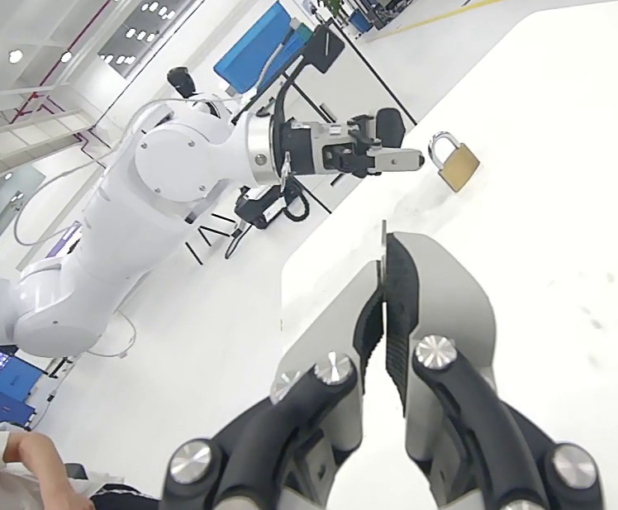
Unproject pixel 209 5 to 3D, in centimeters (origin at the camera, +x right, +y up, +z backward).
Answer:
(-138.5, 351.7, -580.2)

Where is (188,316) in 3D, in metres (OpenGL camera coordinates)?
(-1.146, -0.620, -4.050)

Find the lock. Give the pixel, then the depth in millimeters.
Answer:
(456, 162), 421 millimeters

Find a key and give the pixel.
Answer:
(384, 248)

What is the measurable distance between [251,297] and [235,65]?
1.64 meters

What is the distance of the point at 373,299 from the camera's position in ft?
0.35

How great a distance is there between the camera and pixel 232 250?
14.499ft

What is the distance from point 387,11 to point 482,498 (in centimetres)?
650.2

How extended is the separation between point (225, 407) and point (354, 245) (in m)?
2.13

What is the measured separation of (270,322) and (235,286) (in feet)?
3.63

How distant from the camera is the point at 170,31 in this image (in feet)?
19.42

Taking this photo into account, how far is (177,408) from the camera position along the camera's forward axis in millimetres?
2894

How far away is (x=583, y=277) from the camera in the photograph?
0.765 ft

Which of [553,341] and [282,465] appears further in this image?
[553,341]

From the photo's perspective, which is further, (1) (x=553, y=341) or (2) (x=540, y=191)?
(2) (x=540, y=191)

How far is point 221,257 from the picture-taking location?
14.974 ft

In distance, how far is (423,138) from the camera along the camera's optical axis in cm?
59.7

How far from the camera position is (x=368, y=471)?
0.29 metres

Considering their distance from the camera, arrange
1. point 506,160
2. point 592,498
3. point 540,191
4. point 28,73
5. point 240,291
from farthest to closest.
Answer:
point 28,73 → point 240,291 → point 506,160 → point 540,191 → point 592,498
